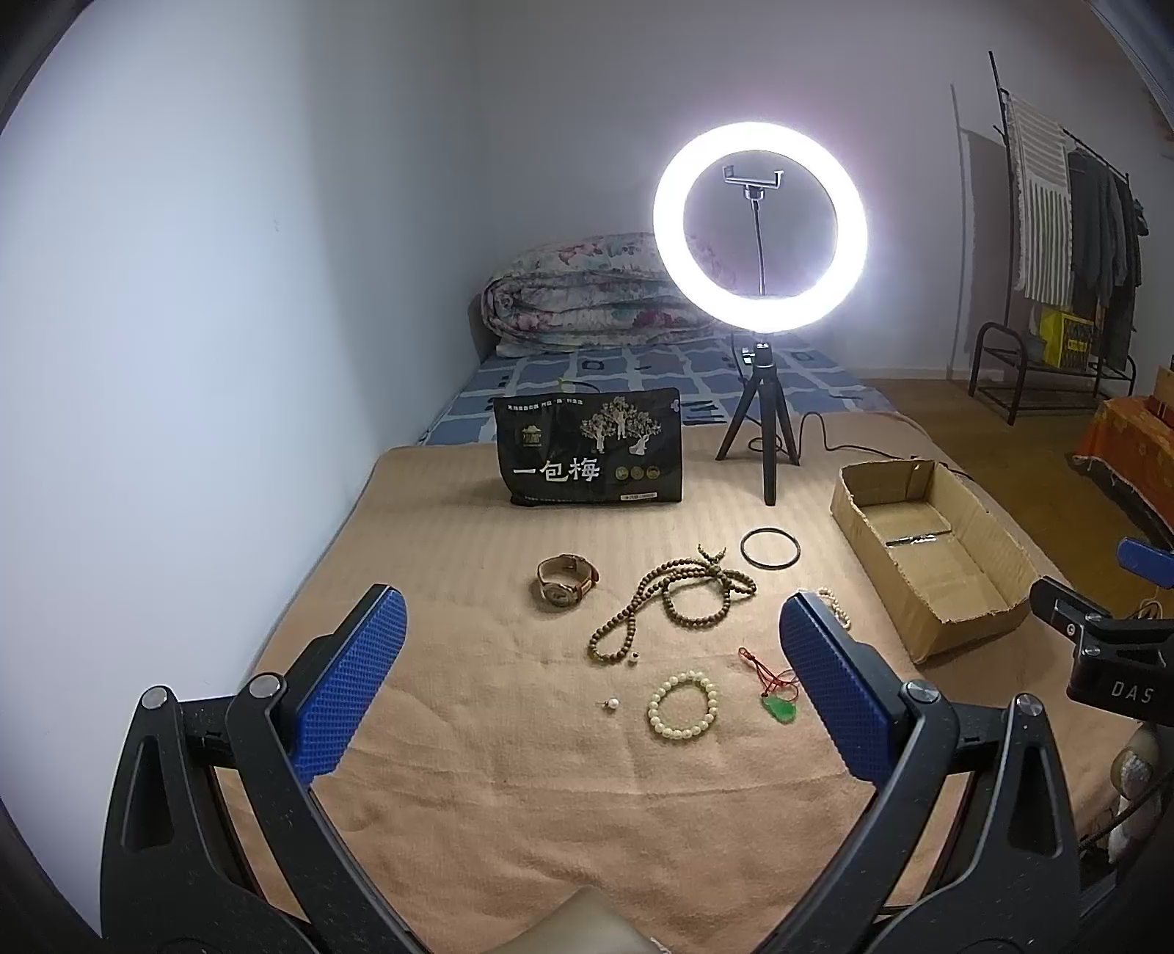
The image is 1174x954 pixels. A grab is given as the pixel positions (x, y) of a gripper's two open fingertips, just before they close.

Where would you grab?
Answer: [[531, 586], [606, 574]]

